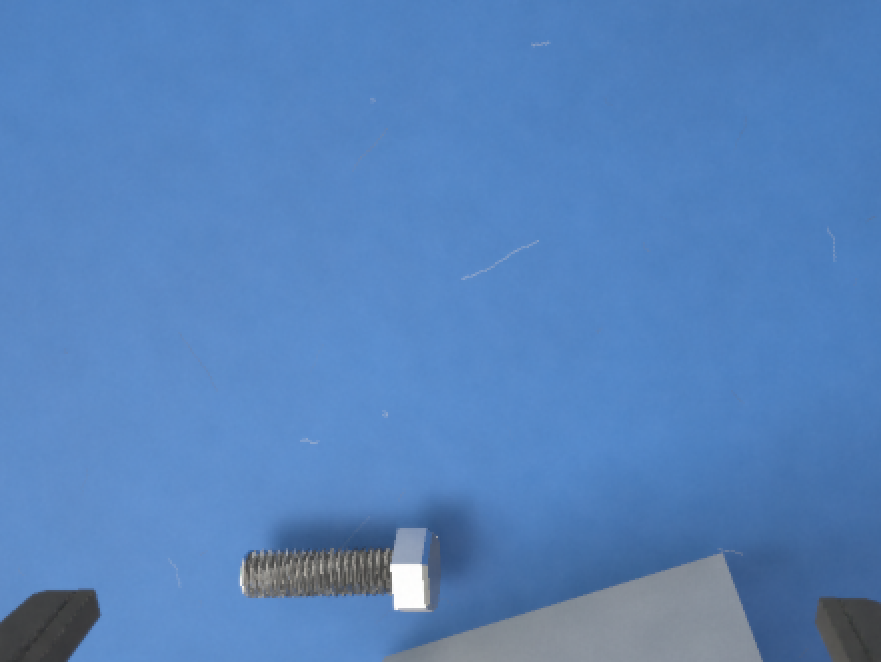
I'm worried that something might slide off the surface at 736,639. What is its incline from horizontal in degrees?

90°

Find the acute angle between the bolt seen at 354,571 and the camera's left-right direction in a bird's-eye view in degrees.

4°

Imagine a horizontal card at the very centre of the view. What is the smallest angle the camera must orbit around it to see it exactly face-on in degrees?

13°

